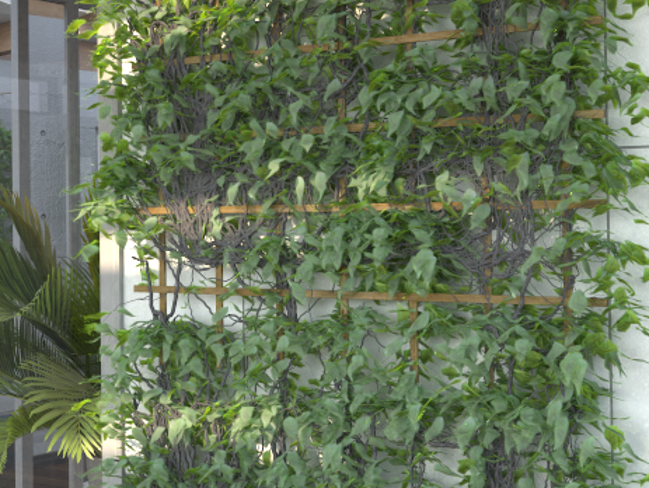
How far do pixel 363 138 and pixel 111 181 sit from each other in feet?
2.63

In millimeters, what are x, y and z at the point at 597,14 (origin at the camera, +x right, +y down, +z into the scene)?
(624, -525, 2870)

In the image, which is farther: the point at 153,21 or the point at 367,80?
the point at 153,21

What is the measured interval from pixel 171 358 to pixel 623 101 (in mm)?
1433

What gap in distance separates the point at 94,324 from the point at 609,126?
1.60m

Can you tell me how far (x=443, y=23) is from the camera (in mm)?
3230

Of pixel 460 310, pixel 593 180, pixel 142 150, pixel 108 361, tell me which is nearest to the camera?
pixel 593 180

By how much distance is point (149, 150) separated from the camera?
343cm

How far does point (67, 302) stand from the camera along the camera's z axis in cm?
395

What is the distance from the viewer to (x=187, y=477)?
3.50 m

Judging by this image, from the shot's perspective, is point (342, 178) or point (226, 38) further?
point (226, 38)

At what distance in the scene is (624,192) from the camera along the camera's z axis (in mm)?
2885

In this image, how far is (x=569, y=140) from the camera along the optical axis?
115 inches

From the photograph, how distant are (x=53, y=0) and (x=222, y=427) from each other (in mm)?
1505

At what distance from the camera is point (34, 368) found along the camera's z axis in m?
4.03

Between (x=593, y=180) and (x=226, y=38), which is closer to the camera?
(x=593, y=180)

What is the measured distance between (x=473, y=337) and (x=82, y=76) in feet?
5.34

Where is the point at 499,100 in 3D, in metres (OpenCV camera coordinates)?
(0.41, -0.34, 2.92)

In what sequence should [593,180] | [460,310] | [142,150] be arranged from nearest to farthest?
[593,180] → [460,310] → [142,150]

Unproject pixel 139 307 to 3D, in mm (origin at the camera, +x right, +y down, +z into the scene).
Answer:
(-564, 194, 3771)

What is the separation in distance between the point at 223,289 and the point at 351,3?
0.81 metres

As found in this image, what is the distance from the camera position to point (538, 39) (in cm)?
310

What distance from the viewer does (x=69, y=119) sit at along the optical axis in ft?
12.9
